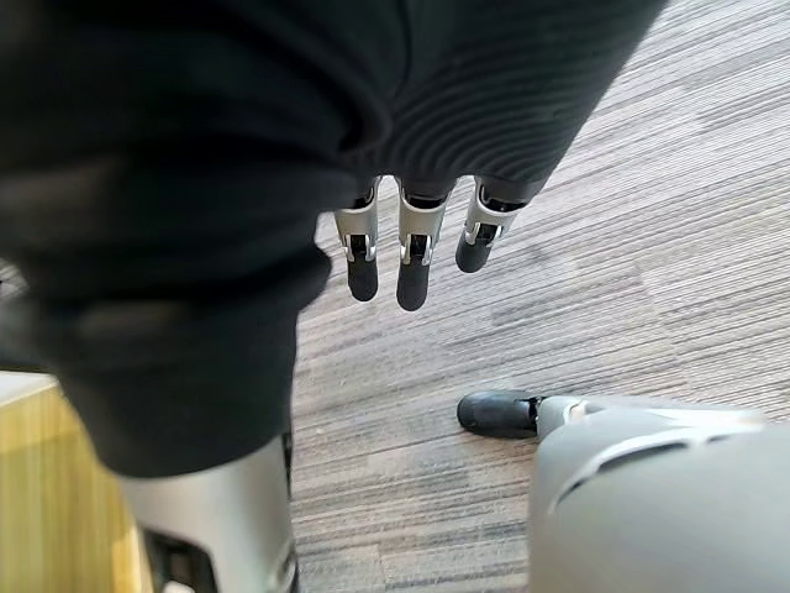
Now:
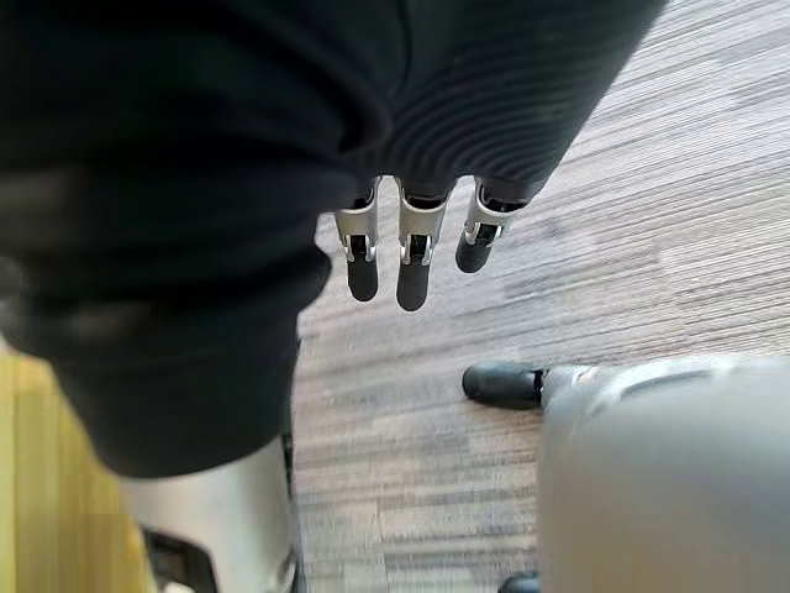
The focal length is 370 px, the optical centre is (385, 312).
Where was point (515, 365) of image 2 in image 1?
[509, 393]
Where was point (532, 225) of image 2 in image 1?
[515, 253]
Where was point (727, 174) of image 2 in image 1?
[700, 196]
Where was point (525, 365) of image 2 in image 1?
[518, 392]
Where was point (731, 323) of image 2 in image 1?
[718, 340]
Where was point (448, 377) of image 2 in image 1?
[443, 408]
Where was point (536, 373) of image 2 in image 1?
[530, 401]
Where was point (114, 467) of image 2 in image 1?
on the gripper
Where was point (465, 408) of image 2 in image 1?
[462, 439]
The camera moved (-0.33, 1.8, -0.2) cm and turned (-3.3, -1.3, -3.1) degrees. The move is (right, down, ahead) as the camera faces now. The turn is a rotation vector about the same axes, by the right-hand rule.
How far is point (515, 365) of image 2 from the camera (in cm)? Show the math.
In image 1: (509, 393)
Lens distortion: small
With the camera's turn undone = (509, 393) rotated by (3.3, 1.3, 3.1) degrees = (513, 378)
Disparity in y = 378 - 365 = 13 px
Pixels from centre = 378 - 312 = 66 px
Depth = (focal length * move down - pixels from centre * move ahead) / disparity = (370 * 1.8 - 66 * (-0.2)) / 13 = (666 - (-13.2)) / 13 = 679.2 / 13 = 52.2 cm
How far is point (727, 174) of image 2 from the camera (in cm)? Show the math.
In image 1: (700, 196)
Lens distortion: small
With the camera's turn undone = (700, 196) rotated by (3.3, 1.3, 3.1) degrees = (728, 188)
Disparity in y = 188 - 174 = 14 px
Pixels from centre = 188 - 312 = -124 px
Depth = (focal length * move down - pixels from centre * move ahead) / disparity = (370 * 1.8 - (-124) * (-0.2)) / 14 = (666 - 24.8) / 14 = 641.2 / 14 = 45.8 cm
